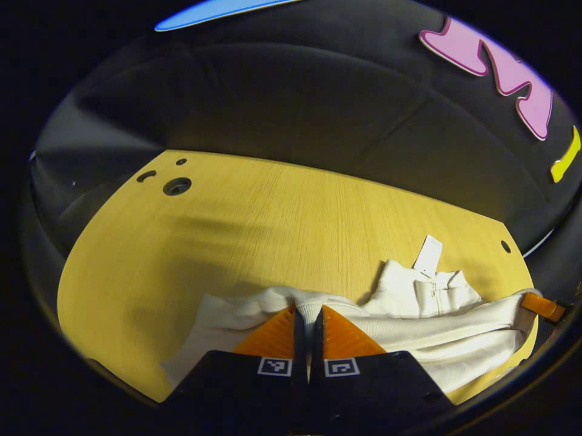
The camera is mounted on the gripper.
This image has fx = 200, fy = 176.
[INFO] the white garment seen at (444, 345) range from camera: 12.3 cm.
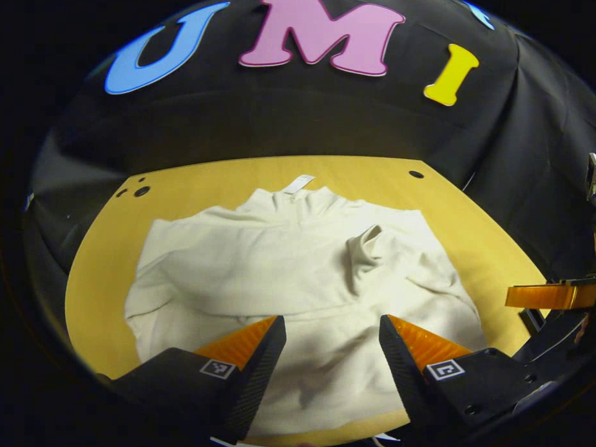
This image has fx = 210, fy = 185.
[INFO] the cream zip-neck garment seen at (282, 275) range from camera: 25.1 cm.
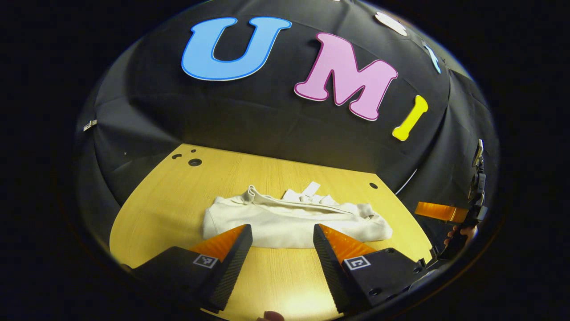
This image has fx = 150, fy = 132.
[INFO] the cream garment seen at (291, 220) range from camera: 30.7 cm.
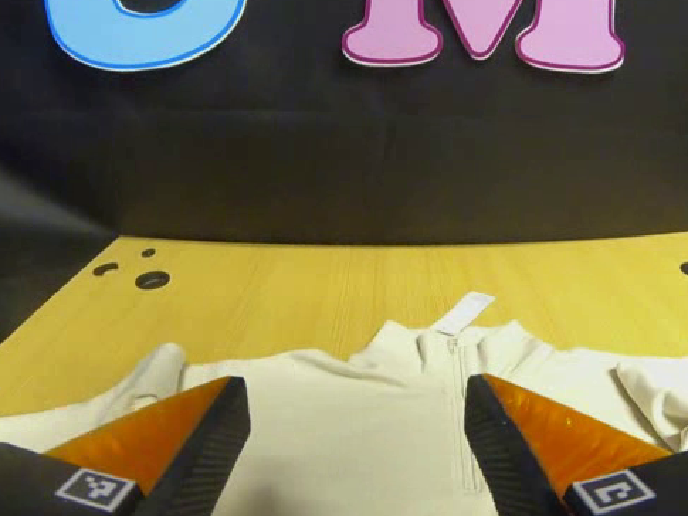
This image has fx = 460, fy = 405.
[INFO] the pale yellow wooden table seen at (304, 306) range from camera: 57.9 cm.
